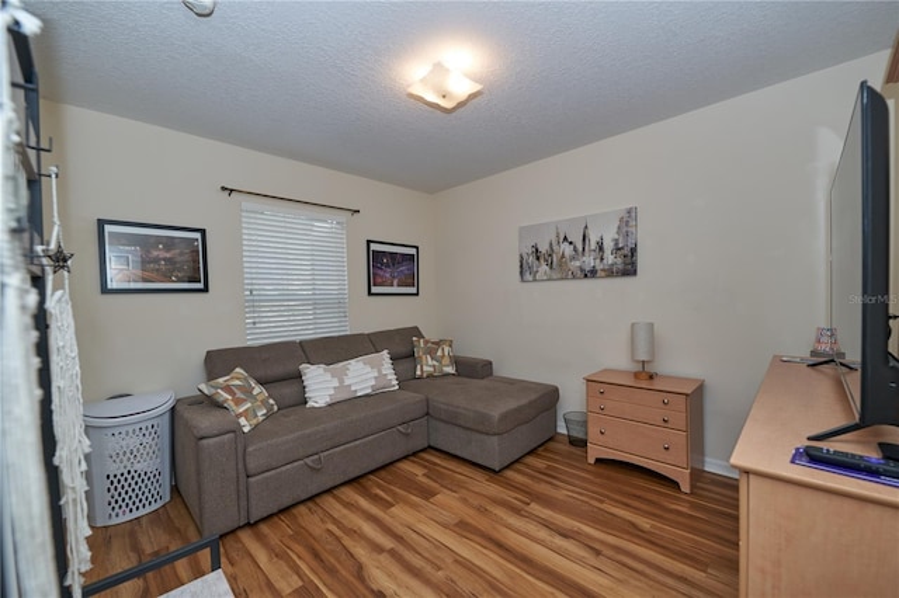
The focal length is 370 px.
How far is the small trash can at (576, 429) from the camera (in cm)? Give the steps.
Endpoints: (574, 411), (575, 446)
Physical span ≈ 29.1 cm
Span in pixels = √((575 - 574)² + (446 - 411)²) = 35 px
Depth = focal length · physical span / span in pixels = 370 · 29.1 / 35 = 307.6 cm
